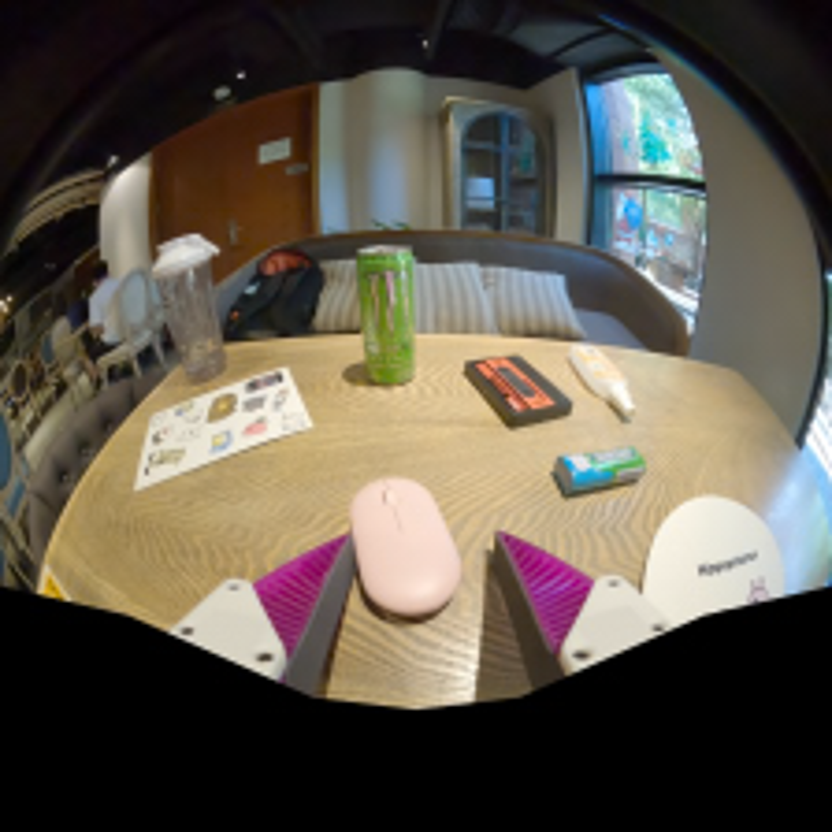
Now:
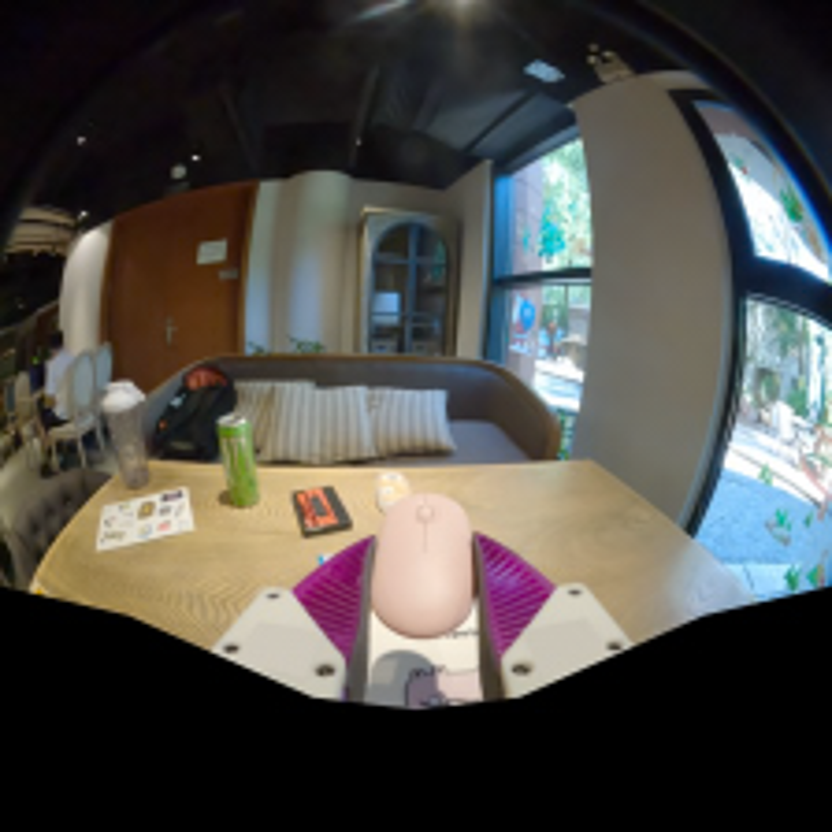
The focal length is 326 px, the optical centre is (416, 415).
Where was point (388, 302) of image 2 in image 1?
[481, 187]
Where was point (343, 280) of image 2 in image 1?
[428, 166]
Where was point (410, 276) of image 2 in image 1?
[503, 164]
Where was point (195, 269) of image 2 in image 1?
[256, 169]
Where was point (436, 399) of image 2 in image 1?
[557, 282]
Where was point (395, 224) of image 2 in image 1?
[483, 113]
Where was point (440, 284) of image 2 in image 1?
[531, 176]
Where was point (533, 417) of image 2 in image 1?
[657, 313]
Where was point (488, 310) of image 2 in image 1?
[590, 204]
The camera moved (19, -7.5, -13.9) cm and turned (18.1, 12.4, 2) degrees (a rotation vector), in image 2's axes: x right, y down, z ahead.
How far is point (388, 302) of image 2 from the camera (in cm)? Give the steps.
Match in image 1: (481, 187)
Lens distortion: too large to triangulate
Depth by eye ≈ 252.0 cm
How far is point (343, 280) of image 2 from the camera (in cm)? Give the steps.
Match in image 1: (428, 166)
Lens distortion: too large to triangulate
Depth by eye ≈ 276.0 cm
